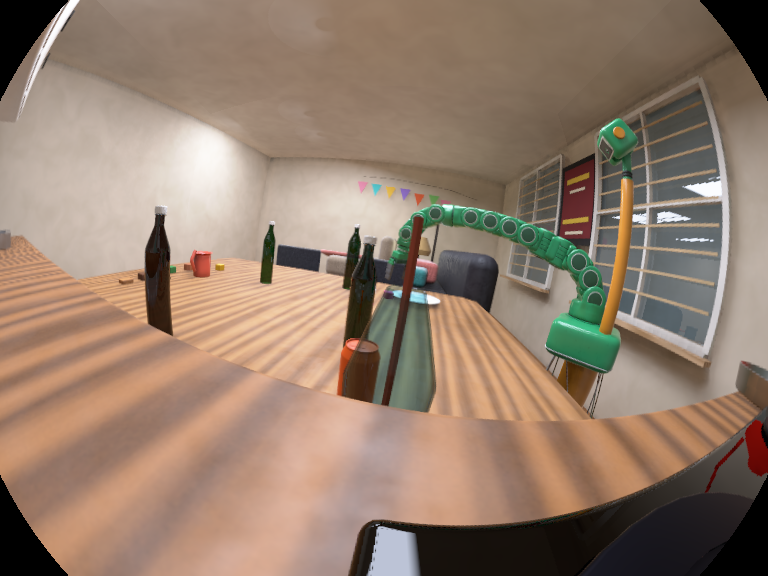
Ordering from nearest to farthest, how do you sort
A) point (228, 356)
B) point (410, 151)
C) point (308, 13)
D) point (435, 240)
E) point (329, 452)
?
1. point (329, 452)
2. point (228, 356)
3. point (308, 13)
4. point (410, 151)
5. point (435, 240)

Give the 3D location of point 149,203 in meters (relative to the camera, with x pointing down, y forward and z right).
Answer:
(-1.188, 2.412, -3.298)

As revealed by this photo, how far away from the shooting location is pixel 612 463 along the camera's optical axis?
0.298 ft

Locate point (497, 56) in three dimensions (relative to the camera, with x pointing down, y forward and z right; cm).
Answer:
(-182.9, 130.4, 89.7)

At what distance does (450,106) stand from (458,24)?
1298 millimetres

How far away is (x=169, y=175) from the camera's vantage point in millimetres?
2629

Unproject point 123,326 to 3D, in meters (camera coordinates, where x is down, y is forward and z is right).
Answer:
(0.037, 0.156, -0.252)

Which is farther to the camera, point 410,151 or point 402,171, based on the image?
point 402,171

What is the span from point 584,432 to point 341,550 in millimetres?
179

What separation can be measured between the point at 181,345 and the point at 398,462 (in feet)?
0.627

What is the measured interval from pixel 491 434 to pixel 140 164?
4202 millimetres

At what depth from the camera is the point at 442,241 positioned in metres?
5.112

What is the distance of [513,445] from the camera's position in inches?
4.87

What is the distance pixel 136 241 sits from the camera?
2.331 m

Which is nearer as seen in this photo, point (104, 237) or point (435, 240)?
point (104, 237)

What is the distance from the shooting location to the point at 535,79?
1413 millimetres

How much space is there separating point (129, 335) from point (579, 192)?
3.107 metres

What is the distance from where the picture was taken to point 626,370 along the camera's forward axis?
122.4cm

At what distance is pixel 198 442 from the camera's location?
0.087 m

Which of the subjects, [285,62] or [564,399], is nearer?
[564,399]

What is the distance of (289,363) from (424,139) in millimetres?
3905

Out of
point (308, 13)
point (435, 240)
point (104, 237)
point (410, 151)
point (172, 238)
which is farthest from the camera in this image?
point (435, 240)

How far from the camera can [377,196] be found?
5.111 metres
